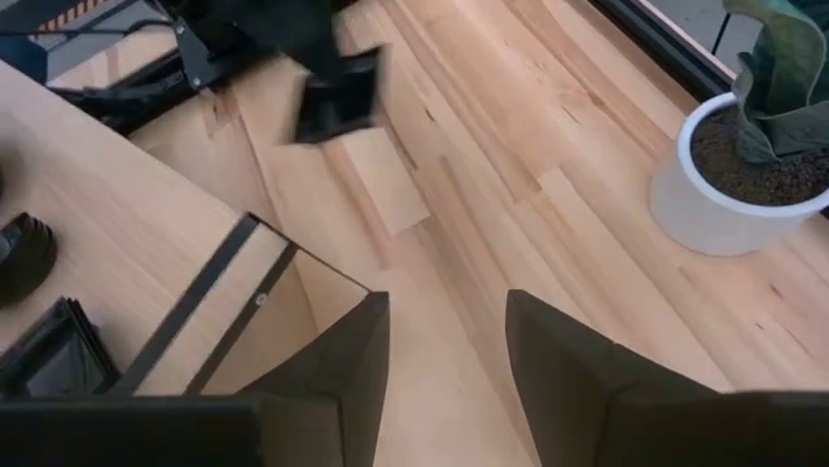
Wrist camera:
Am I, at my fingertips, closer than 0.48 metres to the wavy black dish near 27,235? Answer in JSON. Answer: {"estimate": true}
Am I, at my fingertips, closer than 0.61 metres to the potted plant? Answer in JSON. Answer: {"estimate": true}
